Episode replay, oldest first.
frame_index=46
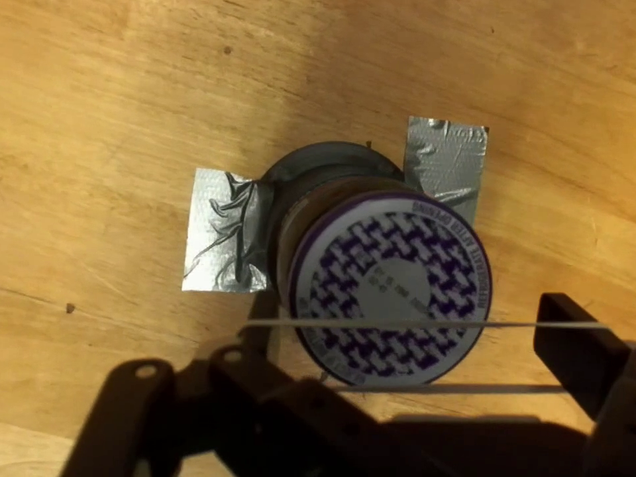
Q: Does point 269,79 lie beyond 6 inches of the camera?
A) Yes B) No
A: A
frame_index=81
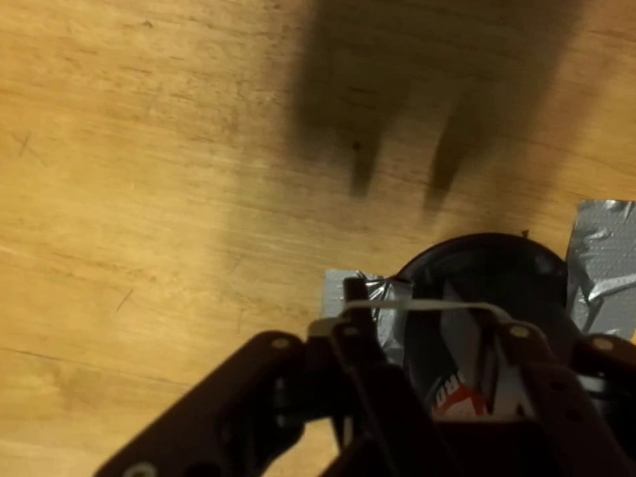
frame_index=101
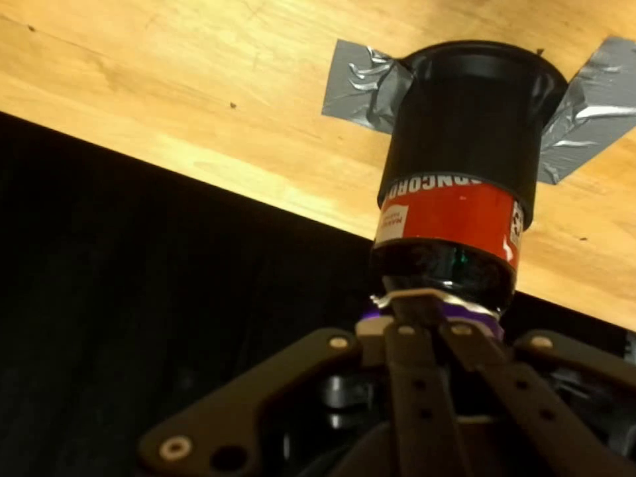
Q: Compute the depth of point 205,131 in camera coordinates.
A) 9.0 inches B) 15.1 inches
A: B
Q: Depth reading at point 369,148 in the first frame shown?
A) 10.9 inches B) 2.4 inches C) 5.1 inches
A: A
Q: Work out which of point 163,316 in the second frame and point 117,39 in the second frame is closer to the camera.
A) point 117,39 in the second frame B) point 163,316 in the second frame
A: A
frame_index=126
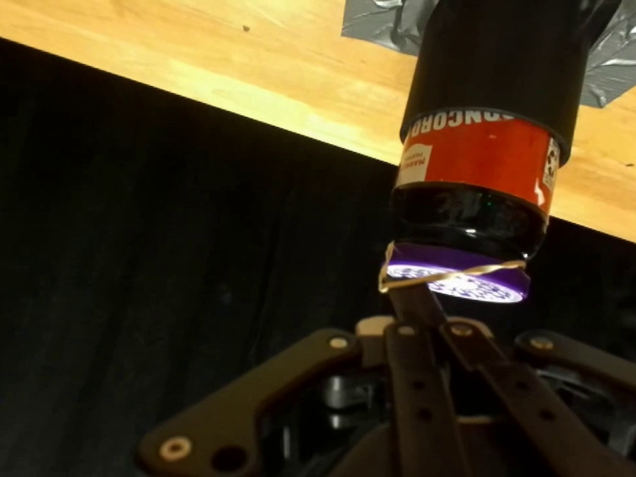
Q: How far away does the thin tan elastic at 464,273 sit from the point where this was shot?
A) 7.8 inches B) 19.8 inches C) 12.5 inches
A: A
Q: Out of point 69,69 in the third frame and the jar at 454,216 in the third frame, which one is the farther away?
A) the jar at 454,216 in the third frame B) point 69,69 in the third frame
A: B
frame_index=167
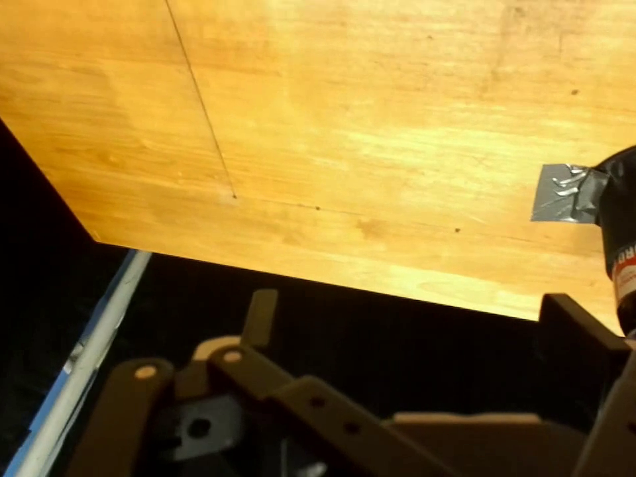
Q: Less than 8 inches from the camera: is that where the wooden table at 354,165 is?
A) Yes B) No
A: B
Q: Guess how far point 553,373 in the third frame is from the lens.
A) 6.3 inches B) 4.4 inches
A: B
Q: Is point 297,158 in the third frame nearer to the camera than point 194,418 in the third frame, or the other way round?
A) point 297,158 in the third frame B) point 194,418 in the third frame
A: B
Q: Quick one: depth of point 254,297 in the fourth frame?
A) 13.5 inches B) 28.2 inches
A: B
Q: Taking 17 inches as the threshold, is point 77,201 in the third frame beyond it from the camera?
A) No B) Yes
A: B
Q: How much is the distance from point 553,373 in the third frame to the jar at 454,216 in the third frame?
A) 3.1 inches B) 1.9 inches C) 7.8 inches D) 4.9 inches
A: D
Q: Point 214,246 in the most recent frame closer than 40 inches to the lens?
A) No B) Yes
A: B
